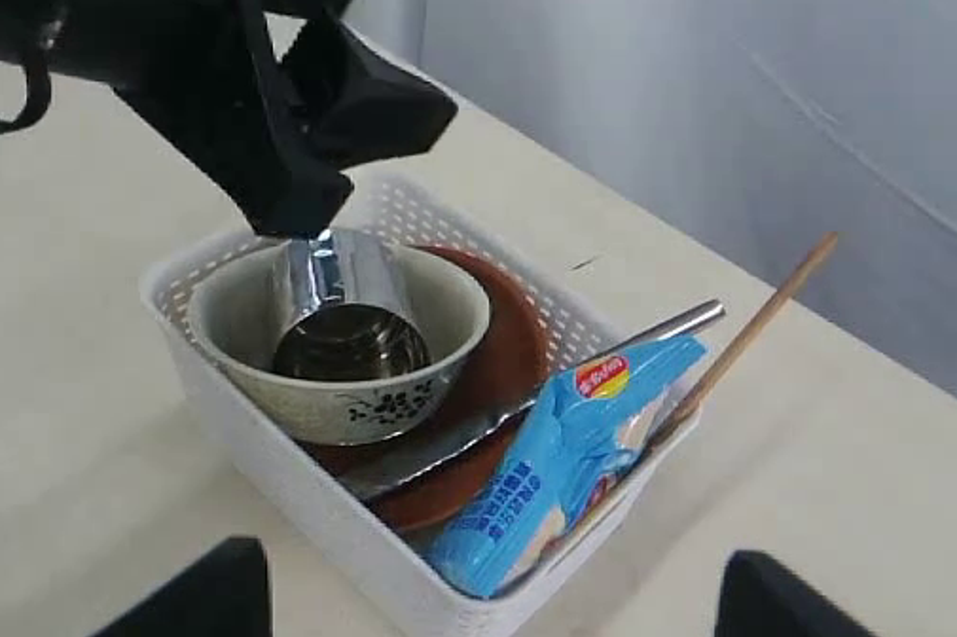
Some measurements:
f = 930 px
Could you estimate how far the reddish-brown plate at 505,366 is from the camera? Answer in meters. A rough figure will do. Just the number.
0.43
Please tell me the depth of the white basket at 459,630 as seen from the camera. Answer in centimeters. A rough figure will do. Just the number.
36
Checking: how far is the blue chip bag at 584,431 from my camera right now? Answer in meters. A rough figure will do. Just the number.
0.33
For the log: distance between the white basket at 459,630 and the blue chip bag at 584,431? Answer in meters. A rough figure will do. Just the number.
0.09
